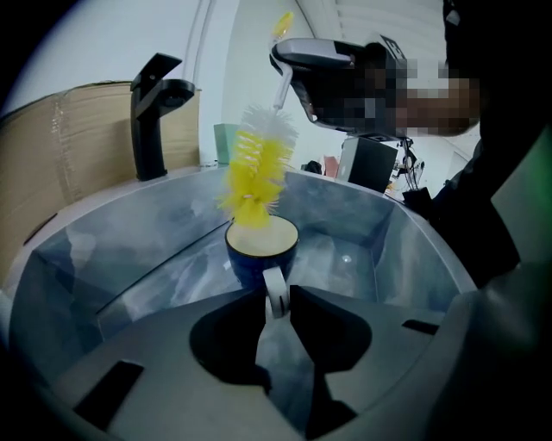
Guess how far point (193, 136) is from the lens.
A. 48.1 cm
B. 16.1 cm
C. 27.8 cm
C
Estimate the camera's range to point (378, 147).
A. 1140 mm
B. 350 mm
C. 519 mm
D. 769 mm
D
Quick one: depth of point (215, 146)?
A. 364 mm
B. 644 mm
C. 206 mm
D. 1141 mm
A
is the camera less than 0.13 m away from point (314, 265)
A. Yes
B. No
B
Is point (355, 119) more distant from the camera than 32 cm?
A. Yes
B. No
B
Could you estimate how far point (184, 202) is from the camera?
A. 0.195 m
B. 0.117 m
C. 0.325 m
A
